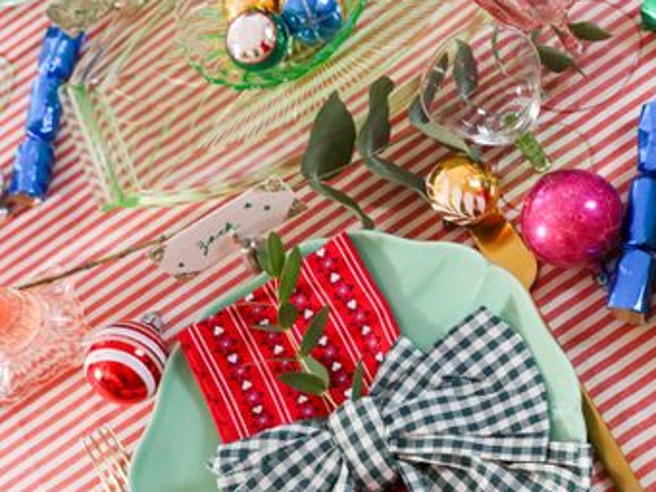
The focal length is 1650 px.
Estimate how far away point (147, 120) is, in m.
1.175
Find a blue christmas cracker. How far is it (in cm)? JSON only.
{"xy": [645, 212], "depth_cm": 103.2}
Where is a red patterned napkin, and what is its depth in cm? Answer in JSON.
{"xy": [266, 404], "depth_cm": 103.6}
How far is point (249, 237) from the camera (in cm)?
106.1
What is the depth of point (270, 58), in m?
1.115
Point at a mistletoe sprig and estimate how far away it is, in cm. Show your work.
Pixel: (291, 316)
Opposite edges: (268, 237), (324, 394)
Apparent size = √((324 − 268)² + (394 − 237)²) = 167 px
Real size ≈ 10.3 cm
Distance from the camera = focal length × real size / apparent size = 1650 × 10.3 / 167 = 101.8 cm
